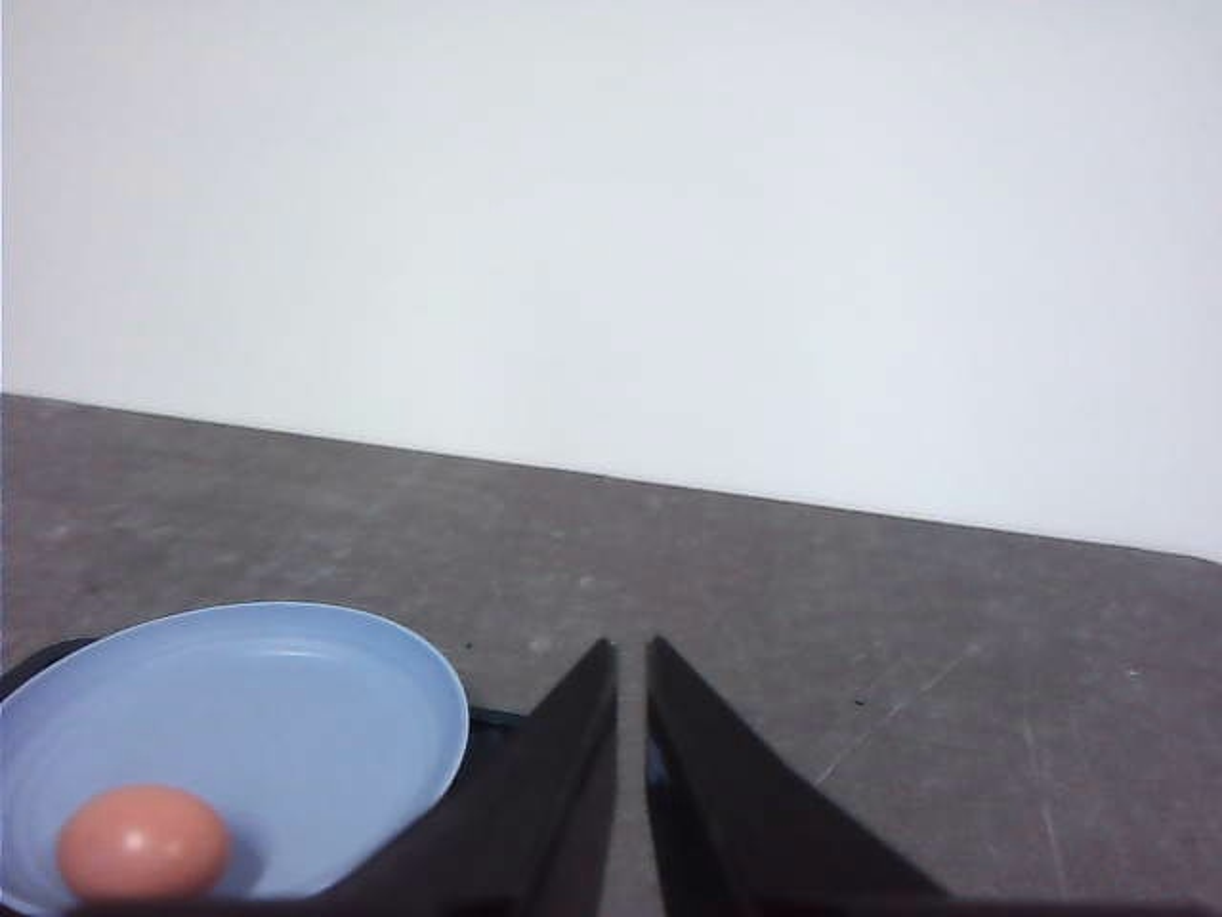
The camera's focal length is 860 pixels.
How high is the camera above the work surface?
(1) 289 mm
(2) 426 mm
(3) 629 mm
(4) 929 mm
(1)
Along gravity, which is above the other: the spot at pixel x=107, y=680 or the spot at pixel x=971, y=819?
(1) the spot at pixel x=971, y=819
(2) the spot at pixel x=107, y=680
(2)
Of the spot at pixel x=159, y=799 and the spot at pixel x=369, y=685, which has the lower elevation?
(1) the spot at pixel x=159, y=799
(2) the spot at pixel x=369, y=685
(2)
